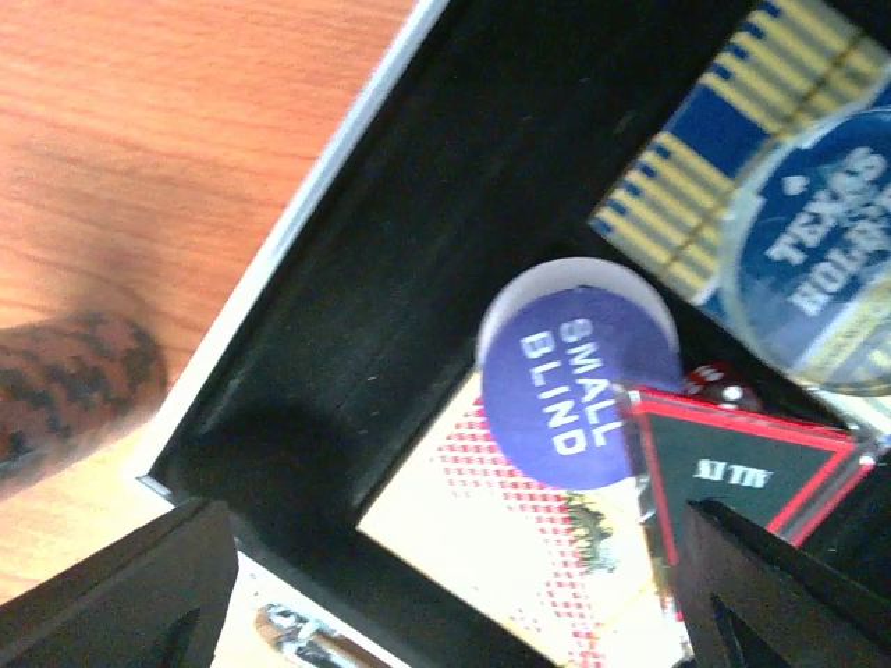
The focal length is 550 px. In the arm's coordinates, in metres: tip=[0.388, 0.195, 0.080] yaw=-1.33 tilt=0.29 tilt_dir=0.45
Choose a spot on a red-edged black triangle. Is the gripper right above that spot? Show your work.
Red-edged black triangle: pixel (762, 465)
Spot straight below the gripper: (463, 442)
Offset right in the picture ≈ 0.067 m
Offset up in the picture ≈ 0.000 m
Picture right, in the arm's axes = (cos(yaw), sin(yaw)) = (cos(-1.33), sin(-1.33)) = (0.238, -0.971)
Picture up, in the arm's axes = (-sin(yaw), cos(yaw)) = (0.971, 0.238)
Move = offset right × picture right + offset up × picture up = 0.067 × (0.238, -0.971) + 0.000 × (0.971, 0.238) = (0.016, -0.065) m
Goal = tip + move = (0.388, 0.195) + (0.016, -0.065) = (0.404, 0.130) m
Distance to move = √(0.016² + (-0.065)²) = 0.067 m
Lined up (within 0.02 m)? 0.067 ≥ 0.02, so no
